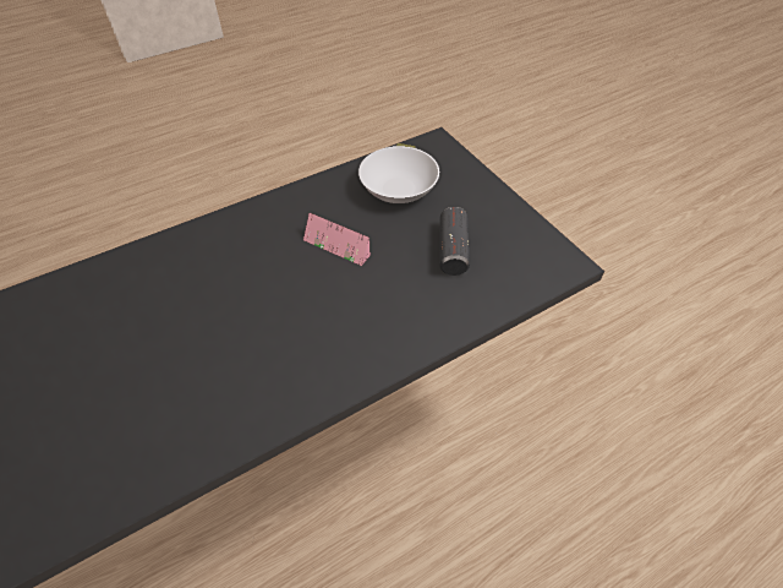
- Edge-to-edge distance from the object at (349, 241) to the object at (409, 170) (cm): 10.9
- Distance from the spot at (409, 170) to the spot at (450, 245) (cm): 27.3
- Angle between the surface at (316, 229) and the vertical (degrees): 32
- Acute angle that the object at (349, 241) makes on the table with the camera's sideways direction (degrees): 30
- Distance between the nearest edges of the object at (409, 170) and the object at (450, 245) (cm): 5.7
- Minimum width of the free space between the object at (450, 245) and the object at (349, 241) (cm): 13.0
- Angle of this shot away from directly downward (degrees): 39
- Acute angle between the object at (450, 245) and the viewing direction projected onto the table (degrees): 4
